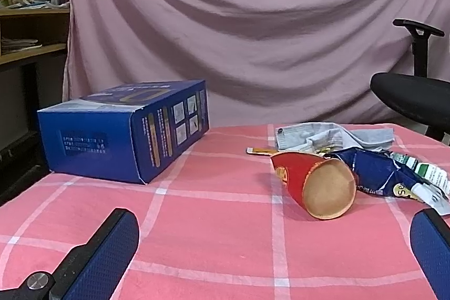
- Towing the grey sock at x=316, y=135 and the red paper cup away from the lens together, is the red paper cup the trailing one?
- Yes
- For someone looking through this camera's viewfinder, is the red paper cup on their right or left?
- Right
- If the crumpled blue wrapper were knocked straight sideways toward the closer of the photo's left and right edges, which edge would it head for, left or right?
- Right
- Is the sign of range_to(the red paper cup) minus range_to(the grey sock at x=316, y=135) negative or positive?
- Negative
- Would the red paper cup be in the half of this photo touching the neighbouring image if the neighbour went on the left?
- No
